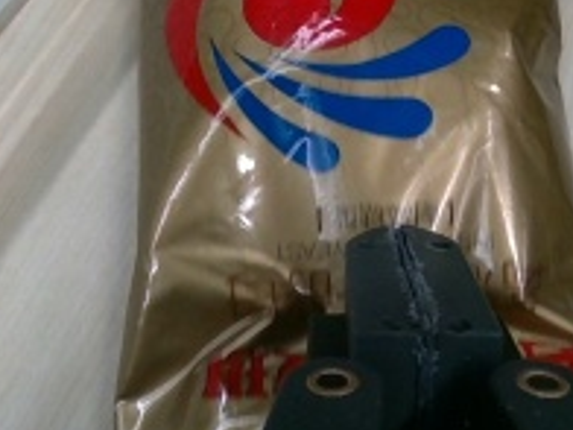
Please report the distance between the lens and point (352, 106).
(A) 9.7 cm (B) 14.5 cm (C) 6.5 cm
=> (A)
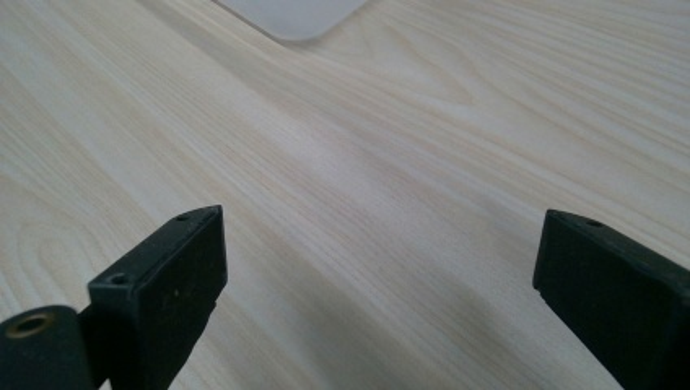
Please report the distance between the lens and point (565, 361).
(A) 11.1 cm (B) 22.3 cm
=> (A)
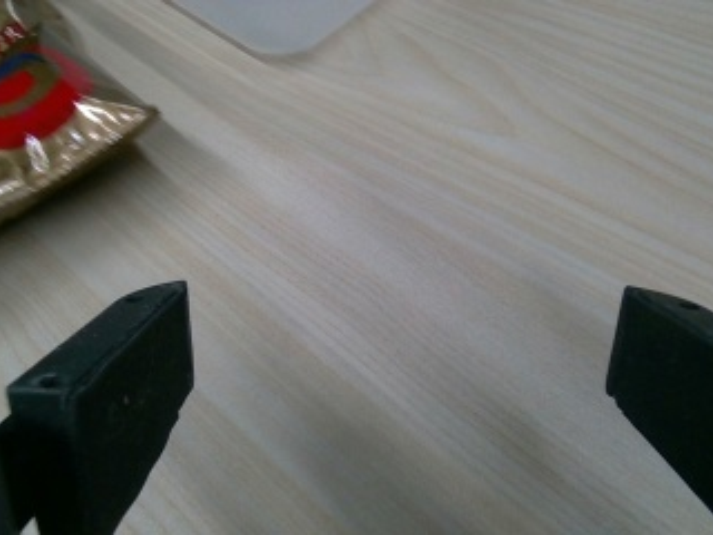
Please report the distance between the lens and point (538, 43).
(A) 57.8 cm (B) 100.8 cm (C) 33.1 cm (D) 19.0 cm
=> (D)
